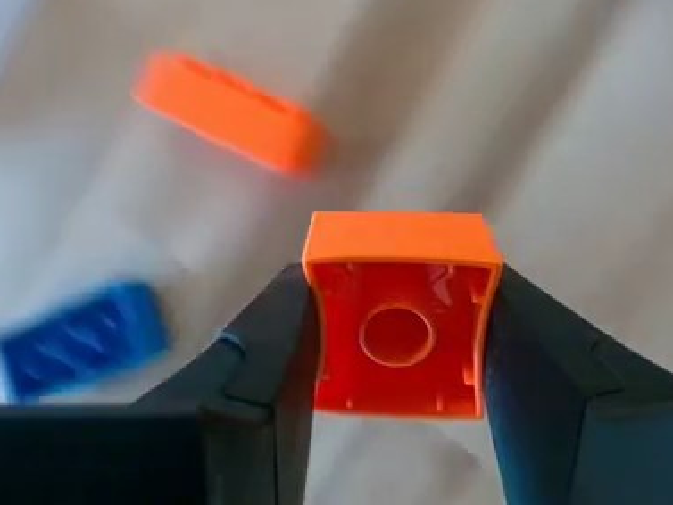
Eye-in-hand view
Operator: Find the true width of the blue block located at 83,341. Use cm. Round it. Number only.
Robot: 3
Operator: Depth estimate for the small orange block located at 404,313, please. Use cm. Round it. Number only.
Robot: 9
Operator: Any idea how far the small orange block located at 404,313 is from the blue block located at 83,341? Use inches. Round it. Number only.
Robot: 7
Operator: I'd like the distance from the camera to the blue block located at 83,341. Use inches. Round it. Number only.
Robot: 9
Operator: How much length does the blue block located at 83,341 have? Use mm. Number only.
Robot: 68
